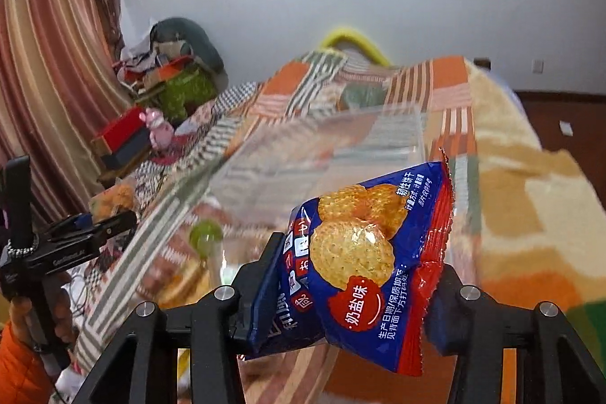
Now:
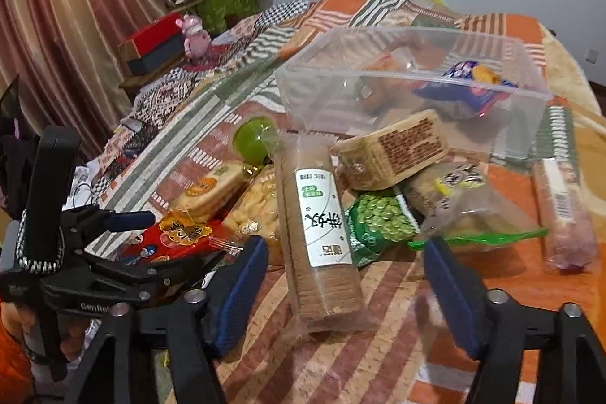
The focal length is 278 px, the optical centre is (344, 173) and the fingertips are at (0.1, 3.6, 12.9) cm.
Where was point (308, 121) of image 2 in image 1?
[245, 217]
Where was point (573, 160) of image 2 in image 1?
[475, 206]
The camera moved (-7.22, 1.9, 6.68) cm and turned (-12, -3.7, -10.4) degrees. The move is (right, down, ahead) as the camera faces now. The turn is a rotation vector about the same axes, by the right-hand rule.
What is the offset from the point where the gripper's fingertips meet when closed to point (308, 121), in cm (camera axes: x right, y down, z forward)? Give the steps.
In image 1: (245, 217)
Lens distortion: too large to triangulate
Depth by eye ≈ 28.6 cm
Right of the camera ≈ -3.8 cm
Down from the camera ≈ -5.5 cm
Offset = (right, down, depth) − fingertips = (-3.8, -5.5, 28.6) − (0.1, 3.6, 12.9) = (-3.9, -9.1, 15.7) cm
Between the fingers? no
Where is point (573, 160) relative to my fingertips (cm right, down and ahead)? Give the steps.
In image 1: (475, 206)
Lens distortion: too large to triangulate
Depth by eye ≈ 20.7 cm
Right of the camera ≈ 23.0 cm
Down from the camera ≈ -1.4 cm
Offset = (right, down, depth) − fingertips = (23.0, -1.4, 20.7) − (0.1, 3.6, 12.9) = (22.9, -5.0, 7.8) cm
Between the fingers? no
